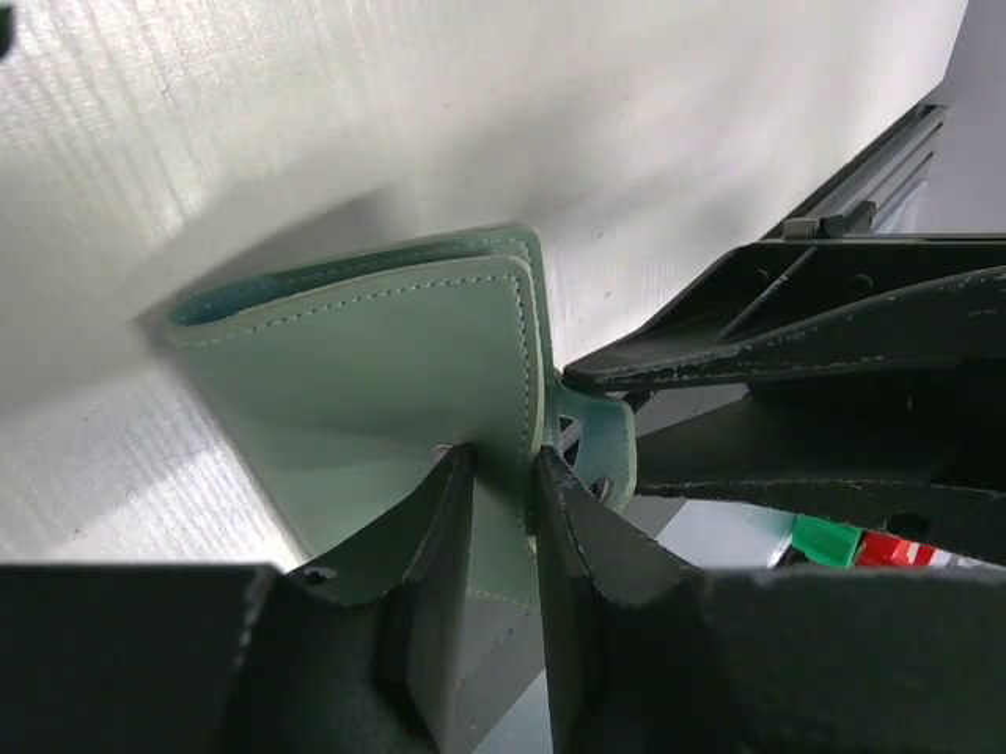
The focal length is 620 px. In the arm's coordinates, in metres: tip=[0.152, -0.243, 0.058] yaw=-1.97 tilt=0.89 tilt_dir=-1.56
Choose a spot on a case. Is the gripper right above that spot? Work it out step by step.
Case: pixel (362, 393)
Going straight down, the gripper lands at: (491, 459)
Gap right in the picture: about -0.020 m
Gap up in the picture: about 0.020 m
Picture right, in the arm's axes = (cos(yaw), sin(yaw)) = (cos(-1.97), sin(-1.97)) = (-0.389, -0.921)
Picture up, in the arm's axes = (-sin(yaw), cos(yaw)) = (0.921, -0.389)
Move = gap right * picture right + gap up * picture up = -0.020 * (-0.389, -0.921) + 0.020 * (0.921, -0.389) = (0.026, 0.011) m
Target = tip + move = (0.152, -0.243) + (0.026, 0.011) = (0.178, -0.232) m
Length of the move = sqrt(0.026^2 + 0.011^2) = 0.028 m
Lined up (within 0.02 m)? 0.028 >= 0.02, so no
